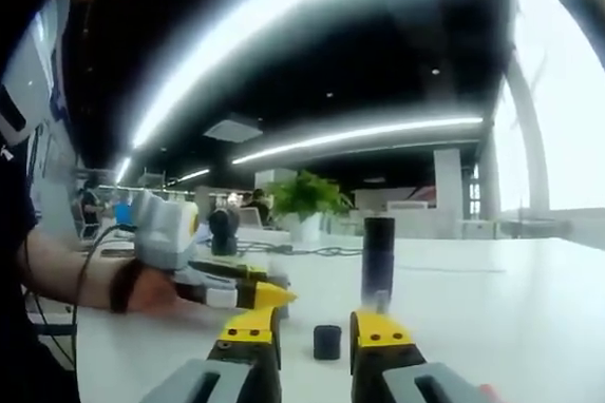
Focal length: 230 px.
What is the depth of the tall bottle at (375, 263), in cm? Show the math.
True size ≈ 3.2 cm
Edges: (362, 263), (393, 265)
Apparent size = √((393 - 362)² + (265 - 263)²) = 31 px
Distance from the camera = focal length × true size / apparent size = 230 × 3.2 / 31 = 23.7 cm
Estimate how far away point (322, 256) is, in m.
0.672
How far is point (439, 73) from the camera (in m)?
2.366
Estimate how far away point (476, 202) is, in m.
4.623
